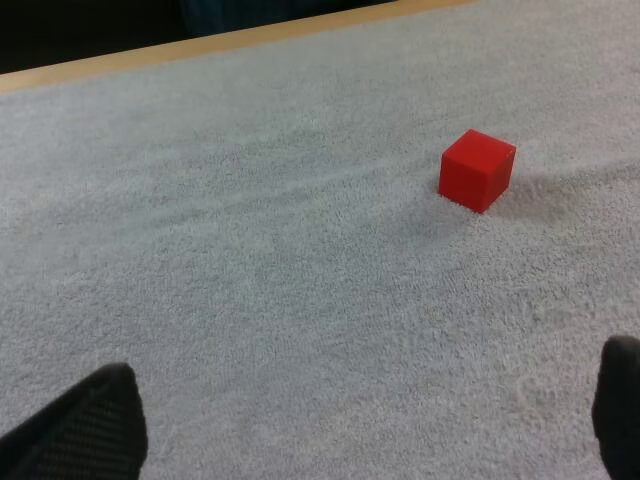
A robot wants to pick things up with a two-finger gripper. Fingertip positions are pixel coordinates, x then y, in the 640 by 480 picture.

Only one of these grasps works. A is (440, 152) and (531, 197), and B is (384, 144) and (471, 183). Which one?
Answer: A

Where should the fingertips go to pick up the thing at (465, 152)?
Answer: [[416, 190], [528, 167]]

